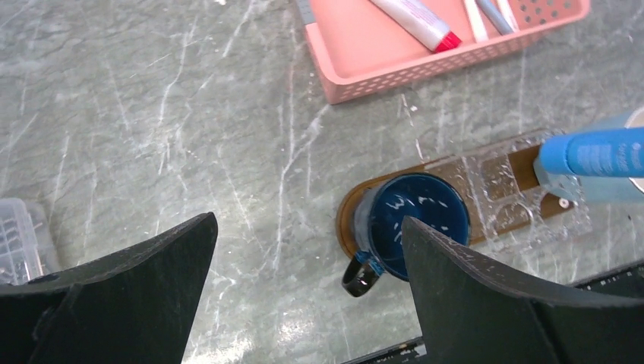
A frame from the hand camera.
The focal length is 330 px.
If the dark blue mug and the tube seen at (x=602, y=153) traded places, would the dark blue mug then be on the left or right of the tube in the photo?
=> right
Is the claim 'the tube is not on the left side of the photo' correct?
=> yes
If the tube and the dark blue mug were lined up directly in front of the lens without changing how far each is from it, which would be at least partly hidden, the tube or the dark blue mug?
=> the dark blue mug
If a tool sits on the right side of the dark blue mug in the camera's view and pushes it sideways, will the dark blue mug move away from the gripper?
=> no
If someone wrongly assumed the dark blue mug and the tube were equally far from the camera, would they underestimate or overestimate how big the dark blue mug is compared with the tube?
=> underestimate
